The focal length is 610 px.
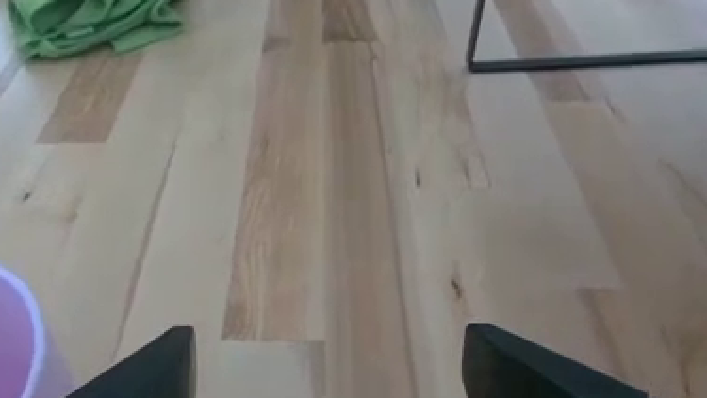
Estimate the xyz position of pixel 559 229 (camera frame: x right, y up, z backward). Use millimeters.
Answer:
(99, -15, -315)

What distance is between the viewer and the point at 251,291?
10.92 inches

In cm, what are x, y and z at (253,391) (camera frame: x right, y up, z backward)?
(-4.0, -7.7, -23.8)

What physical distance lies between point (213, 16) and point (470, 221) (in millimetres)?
290

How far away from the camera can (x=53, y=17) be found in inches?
17.05

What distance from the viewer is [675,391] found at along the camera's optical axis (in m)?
0.25

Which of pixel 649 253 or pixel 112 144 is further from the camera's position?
pixel 112 144

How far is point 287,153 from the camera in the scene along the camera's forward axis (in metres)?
0.35

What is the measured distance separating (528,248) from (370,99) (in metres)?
0.15

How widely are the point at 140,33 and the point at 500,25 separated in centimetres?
26.8

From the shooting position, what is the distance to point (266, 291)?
27.8 centimetres

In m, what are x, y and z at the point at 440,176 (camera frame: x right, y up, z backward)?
(0.046, 0.012, -0.343)

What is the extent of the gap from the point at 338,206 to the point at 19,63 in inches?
11.17

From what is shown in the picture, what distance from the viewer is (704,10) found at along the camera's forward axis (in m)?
0.49

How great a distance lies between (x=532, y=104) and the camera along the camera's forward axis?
396 millimetres

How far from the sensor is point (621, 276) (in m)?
0.29

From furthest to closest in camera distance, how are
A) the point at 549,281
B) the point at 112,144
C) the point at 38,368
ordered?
the point at 112,144
the point at 549,281
the point at 38,368

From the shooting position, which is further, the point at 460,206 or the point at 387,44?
the point at 387,44

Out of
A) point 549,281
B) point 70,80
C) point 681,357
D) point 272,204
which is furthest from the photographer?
point 70,80

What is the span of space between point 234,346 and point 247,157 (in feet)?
0.43

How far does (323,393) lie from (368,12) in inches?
13.29

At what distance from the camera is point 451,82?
41.5 centimetres

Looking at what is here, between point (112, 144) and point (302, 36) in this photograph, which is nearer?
point (112, 144)
